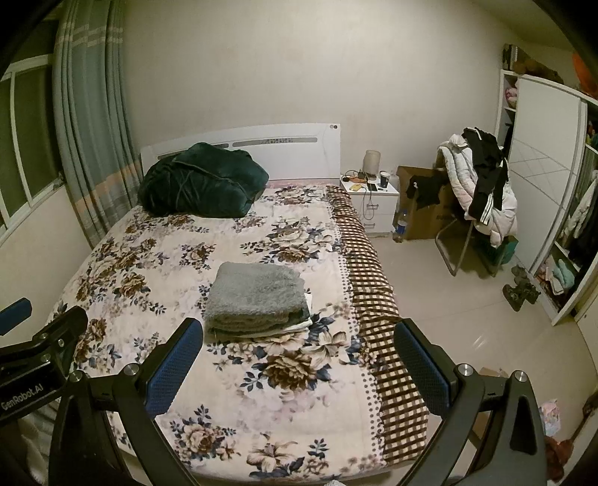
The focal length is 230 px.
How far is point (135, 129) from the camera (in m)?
1.555
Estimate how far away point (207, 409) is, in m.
0.541
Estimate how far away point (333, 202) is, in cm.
153.4
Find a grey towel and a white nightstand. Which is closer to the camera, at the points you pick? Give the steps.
Grey towel: at (258, 295), depth ≈ 70.6 cm
White nightstand: at (372, 202), depth ≈ 178.7 cm
Compare the depths: 70.6 < 178.7
Closer: grey towel
